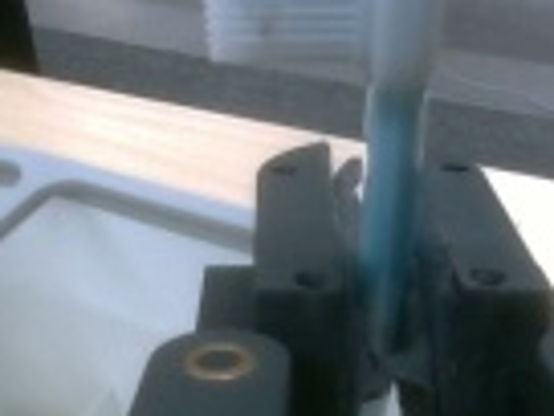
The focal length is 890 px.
Which of the surface at (x=107, y=291) or the surface at (x=401, y=55) is the shorter distance from the camera?
Answer:
The surface at (x=401, y=55)
What's the z-distance of the blue toothbrush located at (x=393, y=79) from the camera?
Answer:
About 77 millimetres
Say the depth of the surface at (x=319, y=2).
Answer:
About 74 millimetres
